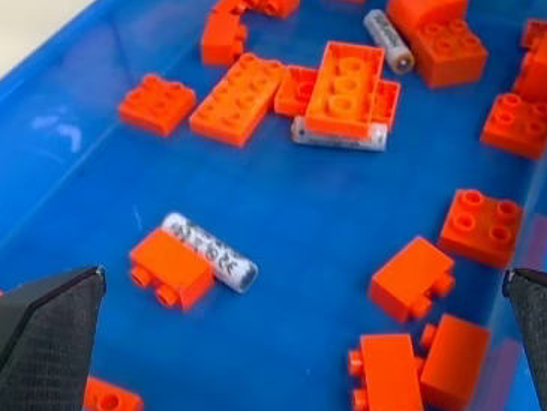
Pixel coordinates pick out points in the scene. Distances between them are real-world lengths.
Question: Let me check the distance from the point at x=420, y=159 to the point at x=357, y=359.
Answer: 0.119 m

Question: Which is further into the scene, the point at x=420, y=159 or the point at x=20, y=369?
Answer: the point at x=420, y=159

Question: Okay, how far behind the point at x=95, y=39 does the point at x=453, y=99 sit?
Answer: 0.042 m

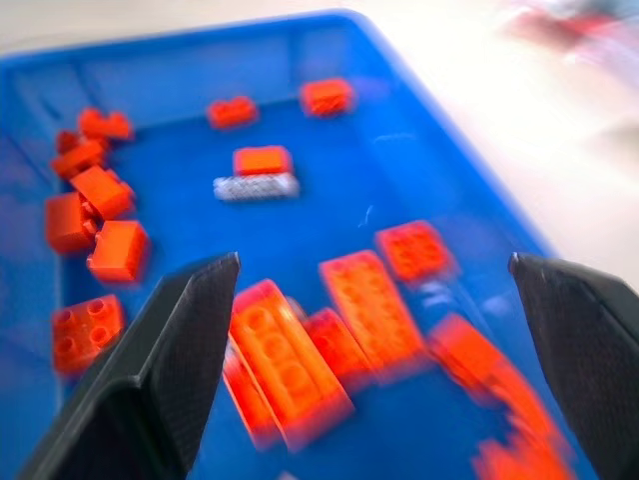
Question: Let me check the distance from the point at x=607, y=369 to the point at x=273, y=436.
Answer: 0.134 m

Question: Which is further into the scene, the point at x=607, y=369 or the point at x=69, y=212?
Answer: the point at x=69, y=212

Question: Okay, how far behind the point at x=548, y=307 does the point at x=327, y=232 sit?
Answer: 0.149 m

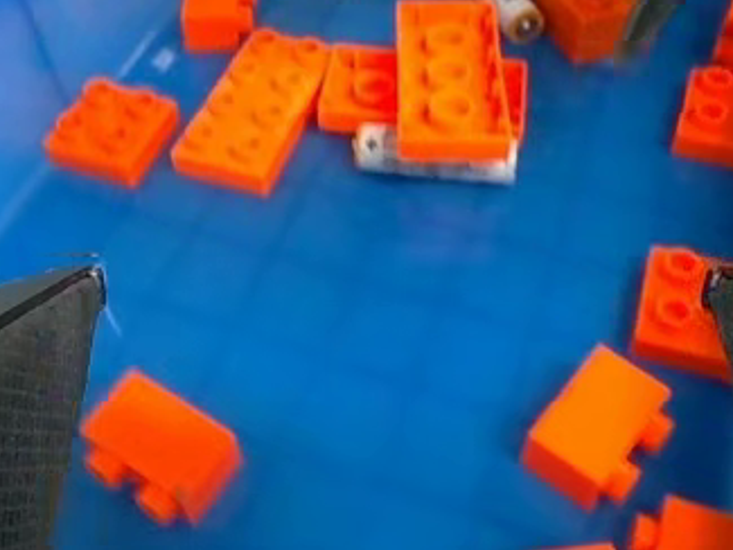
Question: Let me check the distance from the point at x=449, y=120 to the point at x=39, y=382.
Answer: 0.173 m

Question: Which is further into the scene, the point at x=409, y=143 or the point at x=39, y=382?
Answer: the point at x=409, y=143

Question: Okay, how far behind the point at x=59, y=409 does the point at x=684, y=346 sit?
Answer: 0.128 m

